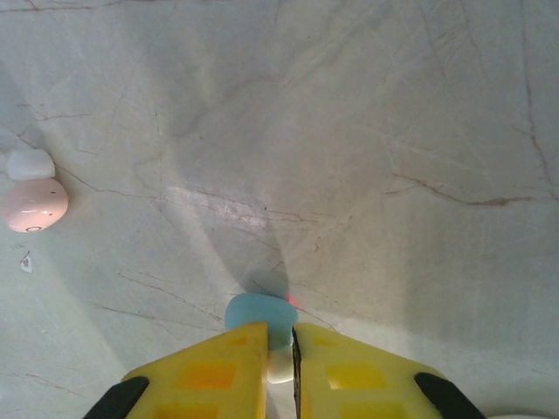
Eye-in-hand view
Moving the small pale blue plastic earbud at (260,314) over to the small pink plastic earbud at (33,202) requires a horizontal shift in the frame to the left.
the on-screen vertical direction for getting the small pale blue plastic earbud at (260,314) to the small pink plastic earbud at (33,202) is up
